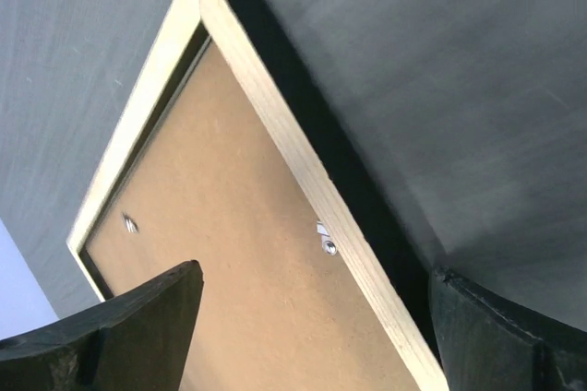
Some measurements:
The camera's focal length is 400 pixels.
[request] Sideways adjustment for the brown backing board at pixel (297, 375)?
[reply] left by 11 mm
